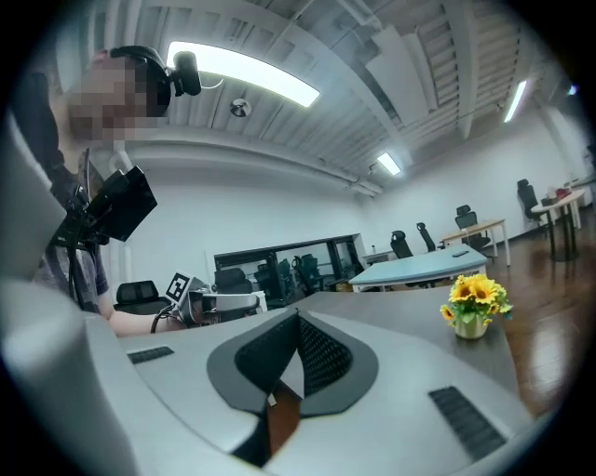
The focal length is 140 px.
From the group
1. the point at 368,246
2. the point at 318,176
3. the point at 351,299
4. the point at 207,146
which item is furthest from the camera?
the point at 368,246

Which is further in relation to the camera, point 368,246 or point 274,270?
point 368,246

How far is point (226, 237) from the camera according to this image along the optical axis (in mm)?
1660

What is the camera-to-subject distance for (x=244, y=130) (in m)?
1.599

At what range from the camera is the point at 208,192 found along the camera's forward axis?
5.375 ft

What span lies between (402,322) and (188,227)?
6.638 ft

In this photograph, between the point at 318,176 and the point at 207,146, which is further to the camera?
the point at 318,176

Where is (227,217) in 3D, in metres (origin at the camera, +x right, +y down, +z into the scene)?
(-0.922, -0.269, 1.730)

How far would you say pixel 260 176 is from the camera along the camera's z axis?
220.8 centimetres

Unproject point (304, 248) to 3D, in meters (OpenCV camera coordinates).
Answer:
(0.134, 0.227, 2.755)

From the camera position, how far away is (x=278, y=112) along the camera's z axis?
1462 millimetres

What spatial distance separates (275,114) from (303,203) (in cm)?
155.5

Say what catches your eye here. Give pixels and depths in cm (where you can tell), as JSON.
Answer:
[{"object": "sunflowers", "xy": [476, 303]}, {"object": "grey table", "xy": [401, 317], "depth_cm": 48.5}]

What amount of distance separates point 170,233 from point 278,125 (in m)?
1.985

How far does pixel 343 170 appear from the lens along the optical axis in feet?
7.802

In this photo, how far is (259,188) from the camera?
213.8 cm

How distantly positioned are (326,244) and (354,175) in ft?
5.404

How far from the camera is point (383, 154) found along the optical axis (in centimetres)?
189.2
